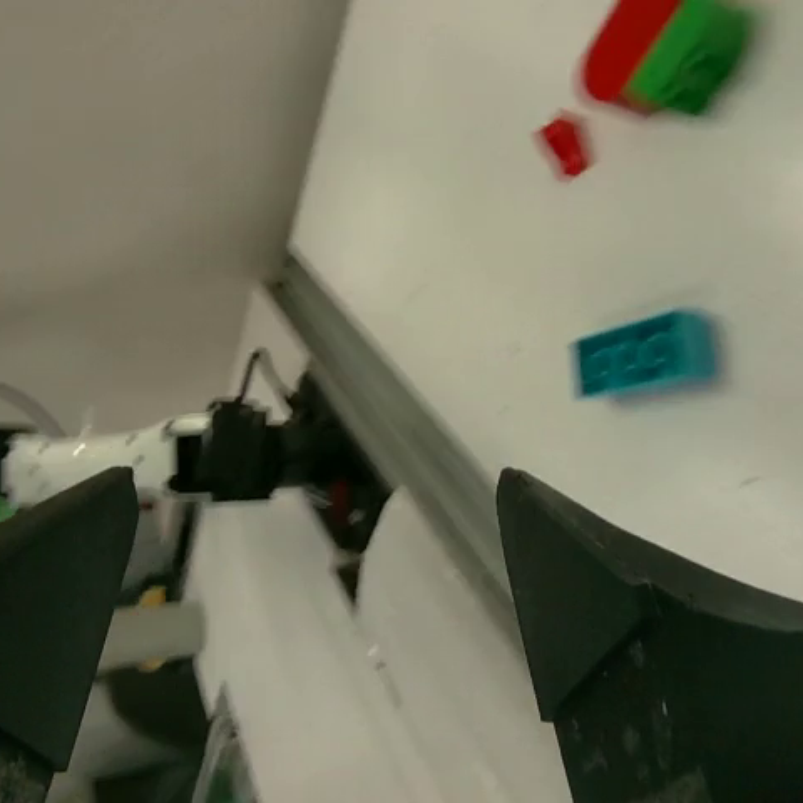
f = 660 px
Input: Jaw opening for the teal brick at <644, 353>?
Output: About 3.5 cm
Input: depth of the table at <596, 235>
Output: About 36.2 cm
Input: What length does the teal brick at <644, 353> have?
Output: About 6.8 cm
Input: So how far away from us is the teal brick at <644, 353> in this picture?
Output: About 30.8 cm
